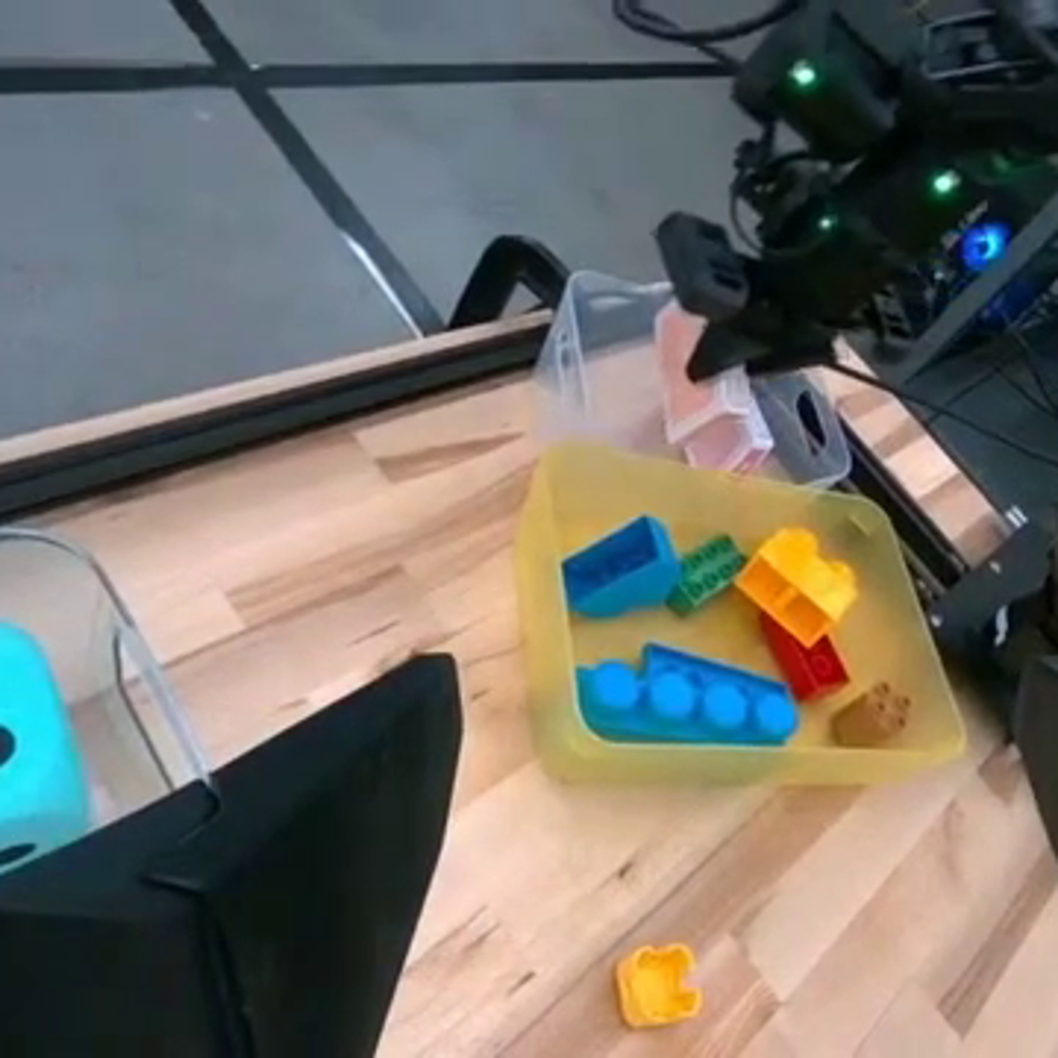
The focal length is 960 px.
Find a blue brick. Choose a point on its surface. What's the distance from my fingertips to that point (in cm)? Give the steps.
Where the fingertips would meet: pixel (752, 704), depth ≈ 11.0 cm
Blue brick: pixel (615, 574), depth ≈ 54.3 cm
Ahead = object depth - fingertip depth = 54.3 - 11.0 = 43.3 cm
Right of the fingertips ≈ -3.8 cm
Down from the fingertips ≈ 0.2 cm
Straight-line distance = sqrt(ahead^2 + right^2 + down^2) = sqrt(43.3^2 + (-3.8)^2 + 0.2^2) = 43.5 cm
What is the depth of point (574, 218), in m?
2.23
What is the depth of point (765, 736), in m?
0.51
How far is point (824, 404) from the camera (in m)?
0.70
